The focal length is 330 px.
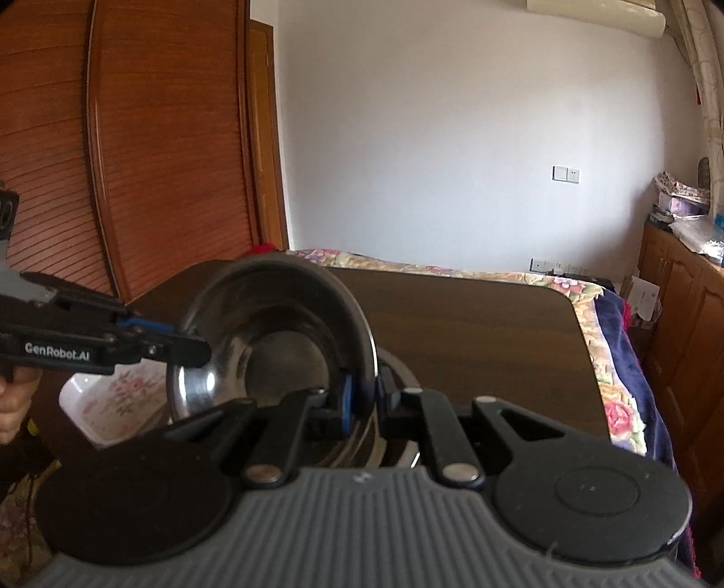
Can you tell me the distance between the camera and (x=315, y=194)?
2252 millimetres

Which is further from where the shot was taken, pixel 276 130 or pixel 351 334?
pixel 276 130

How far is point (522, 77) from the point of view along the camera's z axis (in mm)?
1423

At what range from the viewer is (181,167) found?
951 mm

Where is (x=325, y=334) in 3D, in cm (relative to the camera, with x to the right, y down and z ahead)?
(-1.9, 1.9, 16.5)

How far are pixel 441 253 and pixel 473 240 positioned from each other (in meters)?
0.23

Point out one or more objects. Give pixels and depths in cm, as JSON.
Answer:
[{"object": "flowered bed", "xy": [611, 361], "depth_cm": 73.6}, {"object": "white floral dish", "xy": [112, 402], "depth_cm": 23.0}, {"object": "wardrobe", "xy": [135, 158], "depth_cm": 77.0}]

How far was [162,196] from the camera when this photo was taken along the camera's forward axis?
2.968 ft

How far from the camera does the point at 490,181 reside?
1.77 metres

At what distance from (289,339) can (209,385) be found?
0.178 feet

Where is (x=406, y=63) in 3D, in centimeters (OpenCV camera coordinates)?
(24.9, -139.8, 163.8)

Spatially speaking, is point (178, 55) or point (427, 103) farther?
point (427, 103)

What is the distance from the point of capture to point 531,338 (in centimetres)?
31.0

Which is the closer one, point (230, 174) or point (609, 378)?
point (609, 378)

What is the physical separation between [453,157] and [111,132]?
67.90 inches

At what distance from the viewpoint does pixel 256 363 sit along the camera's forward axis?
18.0 centimetres

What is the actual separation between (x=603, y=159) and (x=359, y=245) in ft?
5.58

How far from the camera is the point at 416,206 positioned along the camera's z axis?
2.02 meters
